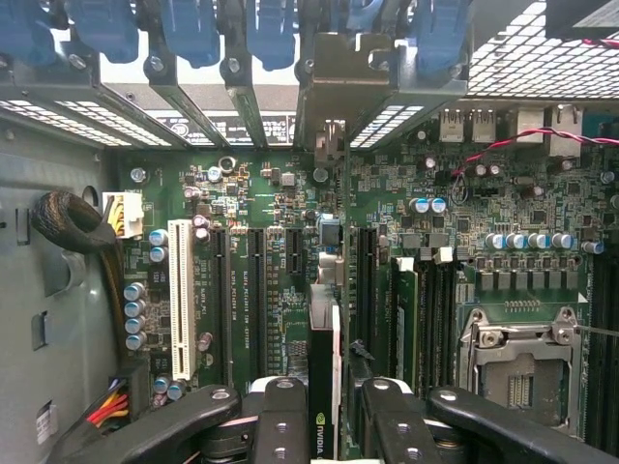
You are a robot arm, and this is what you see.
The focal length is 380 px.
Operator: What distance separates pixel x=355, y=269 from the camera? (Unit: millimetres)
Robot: That's 215 millimetres.
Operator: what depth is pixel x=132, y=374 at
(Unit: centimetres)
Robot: It's roughly 19.5 centimetres from the lens.
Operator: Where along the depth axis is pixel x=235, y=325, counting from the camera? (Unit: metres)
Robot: Close to 0.215 metres.
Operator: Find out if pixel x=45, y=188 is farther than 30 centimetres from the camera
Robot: no
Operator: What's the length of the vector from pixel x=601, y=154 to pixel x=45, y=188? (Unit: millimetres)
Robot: Just about 291 millimetres.
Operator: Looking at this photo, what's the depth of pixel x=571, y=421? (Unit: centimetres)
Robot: The depth is 23.1 centimetres.
